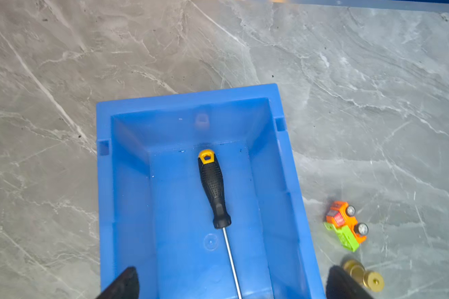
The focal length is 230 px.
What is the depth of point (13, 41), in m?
0.305
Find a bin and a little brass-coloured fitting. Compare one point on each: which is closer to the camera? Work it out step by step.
Bin: at (159, 236), depth ≈ 26.3 cm
Little brass-coloured fitting: at (368, 278), depth ≈ 23.8 cm
Compare the depths: 23.8 < 26.3
Closer to the camera: little brass-coloured fitting
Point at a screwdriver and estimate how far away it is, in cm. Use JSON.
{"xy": [209, 166], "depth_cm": 26.2}
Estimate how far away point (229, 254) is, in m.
0.264
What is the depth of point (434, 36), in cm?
38.9
